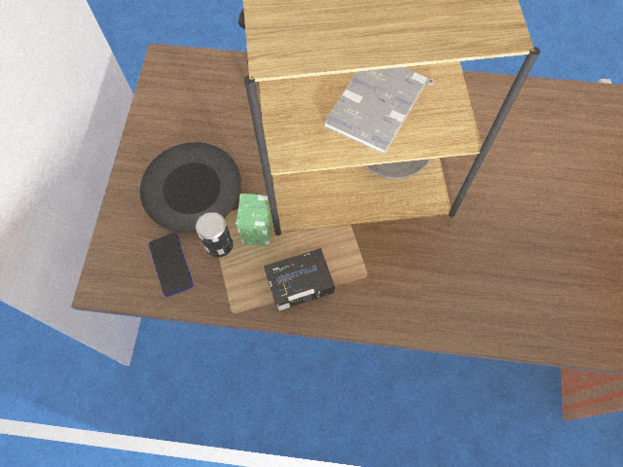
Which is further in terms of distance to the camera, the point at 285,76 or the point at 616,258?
the point at 616,258

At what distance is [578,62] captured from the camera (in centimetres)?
257.7

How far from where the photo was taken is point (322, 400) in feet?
6.63

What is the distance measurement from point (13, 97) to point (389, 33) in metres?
0.84

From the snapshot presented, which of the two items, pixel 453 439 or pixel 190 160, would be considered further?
pixel 453 439

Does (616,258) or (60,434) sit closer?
(60,434)

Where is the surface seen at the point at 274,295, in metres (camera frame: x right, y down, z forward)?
(-0.081, 0.136, 1.241)

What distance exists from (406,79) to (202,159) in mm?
561

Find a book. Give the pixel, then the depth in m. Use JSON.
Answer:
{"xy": [376, 105], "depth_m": 1.128}

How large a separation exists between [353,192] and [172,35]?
1720 millimetres

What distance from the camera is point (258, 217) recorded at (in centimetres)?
123.5

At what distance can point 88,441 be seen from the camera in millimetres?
844

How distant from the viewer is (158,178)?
1.41 metres

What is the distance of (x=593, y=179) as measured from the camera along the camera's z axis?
139.9cm

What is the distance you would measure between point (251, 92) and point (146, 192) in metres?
0.65

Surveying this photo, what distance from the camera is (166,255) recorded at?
1.33 meters

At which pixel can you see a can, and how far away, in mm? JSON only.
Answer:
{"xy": [214, 233], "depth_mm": 1226}

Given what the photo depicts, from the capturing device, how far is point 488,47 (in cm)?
83.7

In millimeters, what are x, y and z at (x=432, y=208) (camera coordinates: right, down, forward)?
(295, -60, 1368)
